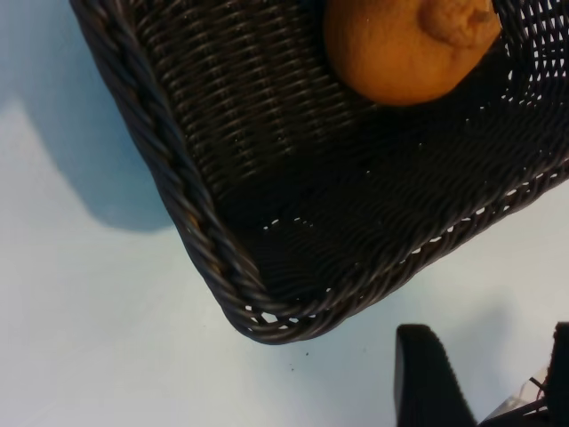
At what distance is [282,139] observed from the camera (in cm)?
21.2

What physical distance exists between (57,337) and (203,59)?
126 mm

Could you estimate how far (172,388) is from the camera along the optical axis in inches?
8.35

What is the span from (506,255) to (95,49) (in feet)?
0.943

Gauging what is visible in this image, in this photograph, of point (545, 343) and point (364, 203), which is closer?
point (364, 203)

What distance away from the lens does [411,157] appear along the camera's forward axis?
22.8cm

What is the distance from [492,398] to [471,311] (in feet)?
0.261

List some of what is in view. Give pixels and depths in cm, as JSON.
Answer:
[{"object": "basket", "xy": [186, 186], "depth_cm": 12.8}]

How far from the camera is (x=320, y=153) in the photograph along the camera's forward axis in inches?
8.77

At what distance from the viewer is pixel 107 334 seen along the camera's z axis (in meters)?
0.193

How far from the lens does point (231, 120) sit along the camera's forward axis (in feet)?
0.652

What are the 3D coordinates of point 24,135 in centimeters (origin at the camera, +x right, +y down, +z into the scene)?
(-9.5, -2.4, 16.6)

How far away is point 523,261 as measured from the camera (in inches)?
12.79

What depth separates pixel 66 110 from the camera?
0.562 feet

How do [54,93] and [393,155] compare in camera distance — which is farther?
[393,155]

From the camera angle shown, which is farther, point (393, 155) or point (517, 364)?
point (517, 364)

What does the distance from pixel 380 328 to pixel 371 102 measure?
0.427 ft

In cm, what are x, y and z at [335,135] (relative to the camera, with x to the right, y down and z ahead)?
(2.2, -3.2, 22.5)
